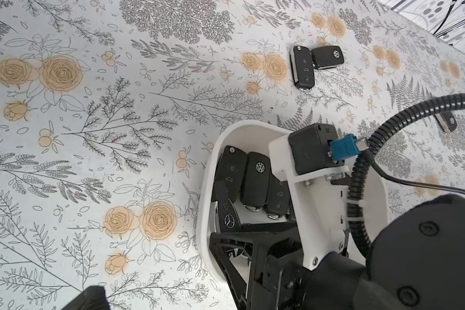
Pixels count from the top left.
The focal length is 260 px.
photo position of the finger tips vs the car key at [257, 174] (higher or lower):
lower
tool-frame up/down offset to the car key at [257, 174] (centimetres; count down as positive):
8.7
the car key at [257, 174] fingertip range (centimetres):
23.5
